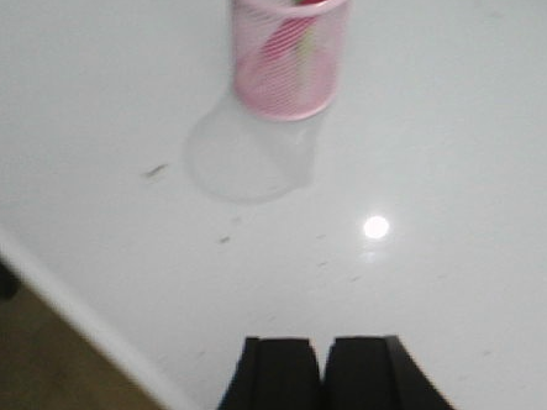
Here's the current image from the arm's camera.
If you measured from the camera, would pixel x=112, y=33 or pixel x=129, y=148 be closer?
Pixel x=129, y=148
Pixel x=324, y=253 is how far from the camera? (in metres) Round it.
0.38 m
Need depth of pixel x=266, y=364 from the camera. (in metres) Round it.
0.10 m
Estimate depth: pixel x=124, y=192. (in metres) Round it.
0.41 m
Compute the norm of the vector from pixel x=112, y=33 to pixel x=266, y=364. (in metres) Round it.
0.44 m
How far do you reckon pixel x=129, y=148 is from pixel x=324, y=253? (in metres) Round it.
0.16 m
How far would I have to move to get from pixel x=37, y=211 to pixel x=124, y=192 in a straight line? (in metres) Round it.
0.05 m
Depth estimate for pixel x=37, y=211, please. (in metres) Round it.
0.40 m
